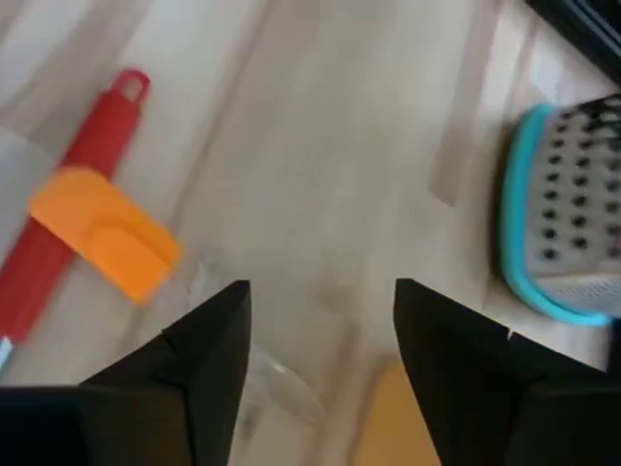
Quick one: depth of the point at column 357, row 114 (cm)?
26.1 centimeters
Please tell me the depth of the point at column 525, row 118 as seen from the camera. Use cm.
31.0 centimeters
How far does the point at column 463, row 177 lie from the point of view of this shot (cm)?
29.6 centimeters
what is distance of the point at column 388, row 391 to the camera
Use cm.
24.3 centimeters
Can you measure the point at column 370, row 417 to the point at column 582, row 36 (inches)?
14.3 inches
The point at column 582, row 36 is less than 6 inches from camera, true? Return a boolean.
false
